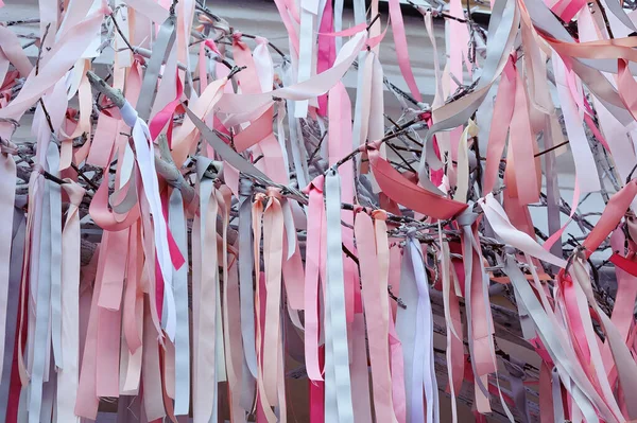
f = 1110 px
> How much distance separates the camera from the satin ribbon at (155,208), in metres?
1.796 metres
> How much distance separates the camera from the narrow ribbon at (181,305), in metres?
1.941 metres
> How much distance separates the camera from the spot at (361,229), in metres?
1.967 metres
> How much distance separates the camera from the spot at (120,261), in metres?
1.969 metres
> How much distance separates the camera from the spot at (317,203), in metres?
1.953 metres
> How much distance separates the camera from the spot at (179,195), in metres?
1.980 metres
